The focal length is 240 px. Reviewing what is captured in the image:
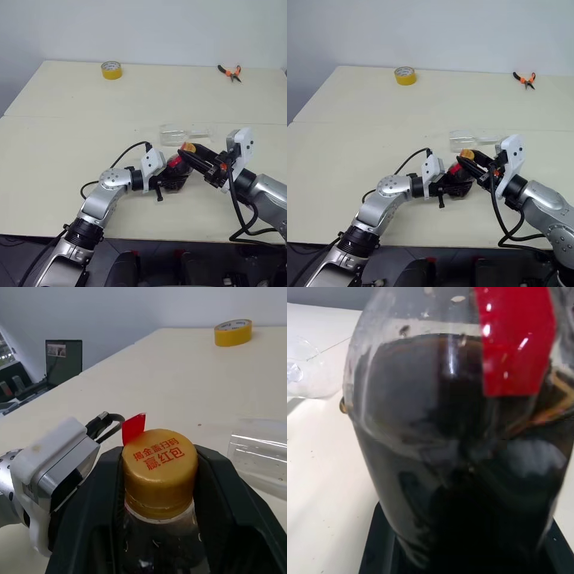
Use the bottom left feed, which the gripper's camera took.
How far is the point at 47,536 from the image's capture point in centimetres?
16.2

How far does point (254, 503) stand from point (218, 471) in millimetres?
13

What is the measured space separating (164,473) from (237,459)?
0.733 ft

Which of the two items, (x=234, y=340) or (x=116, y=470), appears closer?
(x=116, y=470)

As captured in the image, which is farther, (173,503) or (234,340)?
(234,340)

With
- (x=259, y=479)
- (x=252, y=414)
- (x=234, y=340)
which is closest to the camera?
(x=259, y=479)

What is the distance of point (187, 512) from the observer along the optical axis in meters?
0.093

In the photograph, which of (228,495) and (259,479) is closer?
(228,495)

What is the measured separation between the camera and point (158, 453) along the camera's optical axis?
0.285 ft

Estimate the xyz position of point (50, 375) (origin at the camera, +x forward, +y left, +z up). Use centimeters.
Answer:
(110.0, 43.7, 26.2)

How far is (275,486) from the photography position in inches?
10.06

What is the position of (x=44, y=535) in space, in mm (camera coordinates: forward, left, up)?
(158, 67, -71)

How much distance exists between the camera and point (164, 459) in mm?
85

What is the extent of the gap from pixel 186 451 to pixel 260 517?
32 millimetres

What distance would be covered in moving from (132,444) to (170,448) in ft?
0.047

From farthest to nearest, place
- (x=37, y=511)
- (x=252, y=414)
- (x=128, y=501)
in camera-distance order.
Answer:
1. (x=252, y=414)
2. (x=37, y=511)
3. (x=128, y=501)

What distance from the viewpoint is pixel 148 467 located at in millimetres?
81

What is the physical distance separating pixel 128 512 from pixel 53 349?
113.7 centimetres

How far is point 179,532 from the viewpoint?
9.8 centimetres

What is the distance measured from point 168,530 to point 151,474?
0.105ft

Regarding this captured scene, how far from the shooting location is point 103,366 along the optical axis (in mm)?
766

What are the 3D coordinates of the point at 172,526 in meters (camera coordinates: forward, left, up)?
(0.096, -0.012, -0.038)

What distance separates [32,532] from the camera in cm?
16.1
